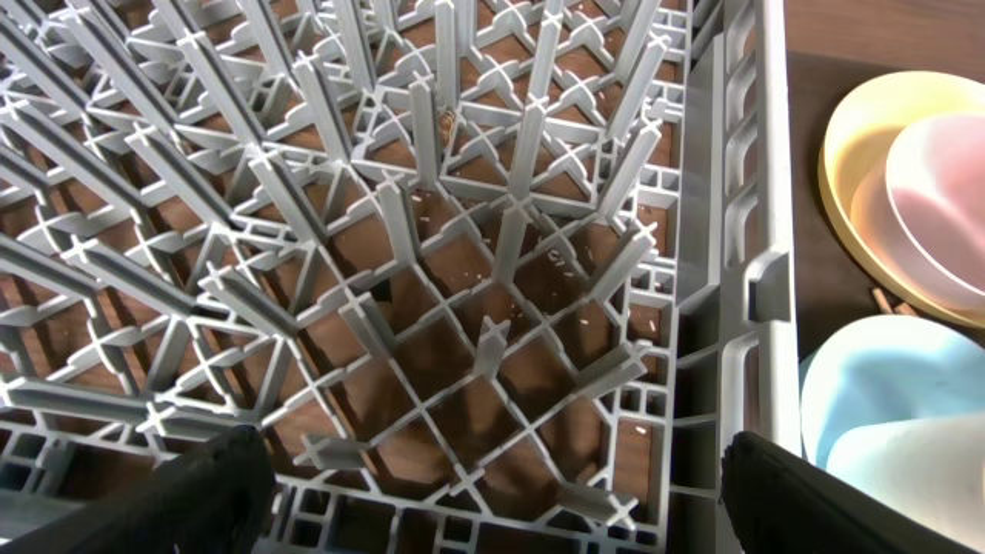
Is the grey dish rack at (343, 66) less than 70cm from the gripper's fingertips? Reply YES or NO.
YES
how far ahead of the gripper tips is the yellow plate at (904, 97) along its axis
about 29.3cm
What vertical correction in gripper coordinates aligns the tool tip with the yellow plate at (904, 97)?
up by 3.3cm
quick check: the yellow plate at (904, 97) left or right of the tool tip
right
